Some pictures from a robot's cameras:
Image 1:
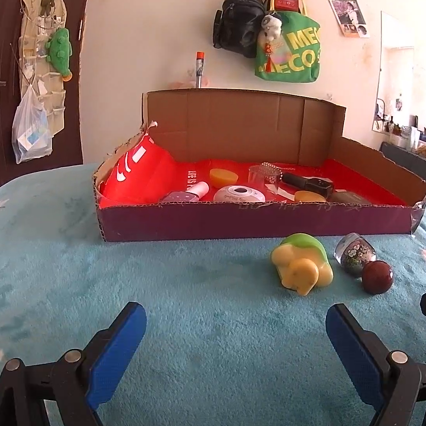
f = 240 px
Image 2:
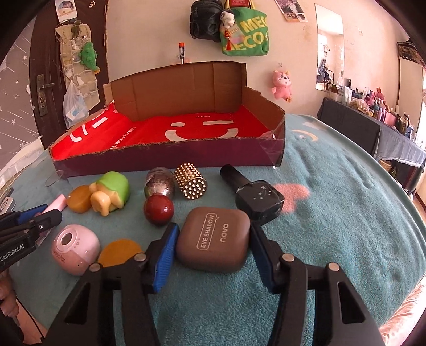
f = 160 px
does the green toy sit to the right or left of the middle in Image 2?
Left
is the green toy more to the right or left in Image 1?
Right
